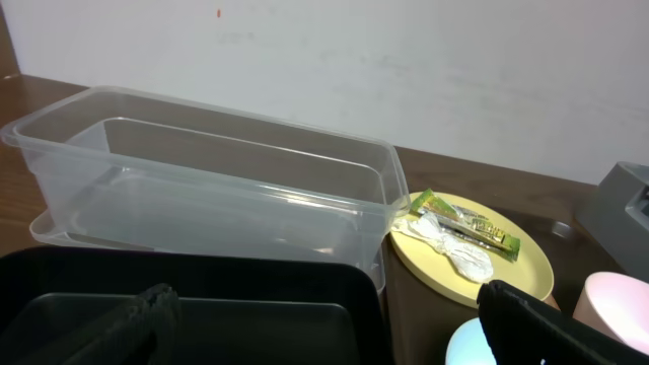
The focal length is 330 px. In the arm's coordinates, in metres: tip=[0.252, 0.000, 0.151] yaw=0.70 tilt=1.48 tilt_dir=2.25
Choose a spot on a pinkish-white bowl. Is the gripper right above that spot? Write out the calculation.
Pinkish-white bowl: pixel (614, 305)
Going straight down, the gripper lands: below the picture
Offset right in the picture ≈ 0.319 m
Offset up in the picture ≈ 0.150 m
Picture right, in the arm's axes = (cos(yaw), sin(yaw)) = (cos(0.70), sin(0.70)) = (0.765, 0.644)
Picture up, in the arm's axes = (-sin(yaw), cos(yaw)) = (-0.644, 0.765)
Move = offset right × picture right + offset up × picture up = 0.319 × (0.765, 0.644) + 0.150 × (-0.644, 0.765) = (0.147, 0.320) m
Goal = tip + move = (0.252, 0.000) + (0.147, 0.320) = (0.399, 0.320) m
Length of the move = √(0.147² + 0.320²) = 0.352 m
Lined up (within 0.02 m)? 0.352 ≥ 0.02, so no
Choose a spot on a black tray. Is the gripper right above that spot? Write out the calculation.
Black tray: pixel (204, 289)
Going straight down, the gripper lands: below the picture
Offset right in the picture ≈ -0.069 m
Offset up in the picture ≈ 0.120 m
Picture right, in the arm's axes = (cos(yaw), sin(yaw)) = (cos(0.70), sin(0.70)) = (0.765, 0.644)
Picture up, in the arm's axes = (-sin(yaw), cos(yaw)) = (-0.644, 0.765)
Move = offset right × picture right + offset up × picture up = -0.069 × (0.765, 0.644) + 0.120 × (-0.644, 0.765) = (-0.130, 0.047) m
Goal = tip + move = (0.252, 0.000) + (-0.130, 0.047) = (0.122, 0.047) m
Length of the move = √((-0.130)² + 0.047²) = 0.138 m
Lined up (within 0.02 m)? 0.138 ≥ 0.02, so no
